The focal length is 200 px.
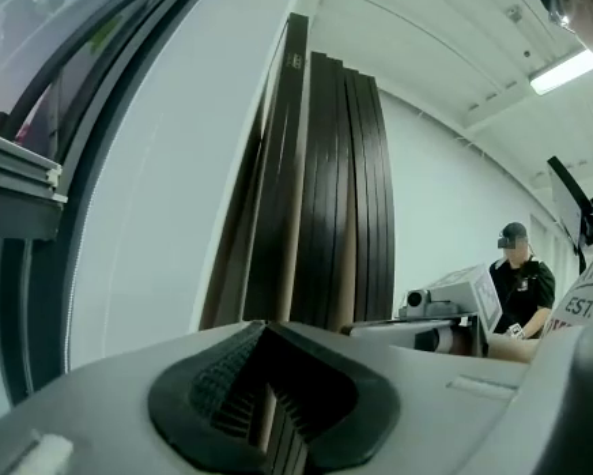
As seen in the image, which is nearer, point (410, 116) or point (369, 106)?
point (369, 106)

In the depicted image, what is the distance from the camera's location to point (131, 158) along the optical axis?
0.913 feet

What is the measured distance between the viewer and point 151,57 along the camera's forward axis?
0.270 meters

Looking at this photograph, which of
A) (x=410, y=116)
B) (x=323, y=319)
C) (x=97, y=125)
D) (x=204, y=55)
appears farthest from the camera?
(x=410, y=116)

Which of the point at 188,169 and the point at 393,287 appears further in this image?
the point at 393,287

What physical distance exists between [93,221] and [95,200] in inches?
1.50

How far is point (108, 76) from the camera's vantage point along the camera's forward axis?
0.208m

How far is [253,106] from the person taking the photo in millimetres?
348

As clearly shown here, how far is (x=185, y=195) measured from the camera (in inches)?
12.02

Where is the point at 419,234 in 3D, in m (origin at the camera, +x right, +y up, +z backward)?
(1.069, 0.014, -1.701)

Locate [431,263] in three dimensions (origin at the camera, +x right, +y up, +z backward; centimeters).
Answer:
(120.7, -23.6, -171.8)

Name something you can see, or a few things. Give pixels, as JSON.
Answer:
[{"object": "thin beaded cord", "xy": [78, 247]}]

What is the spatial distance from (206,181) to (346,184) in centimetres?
38.4

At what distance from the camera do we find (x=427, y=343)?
15.6cm

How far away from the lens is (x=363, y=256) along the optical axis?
563mm

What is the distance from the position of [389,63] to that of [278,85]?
5.835 ft

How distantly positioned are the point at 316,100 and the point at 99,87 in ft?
1.810

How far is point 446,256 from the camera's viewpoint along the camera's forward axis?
1.769m
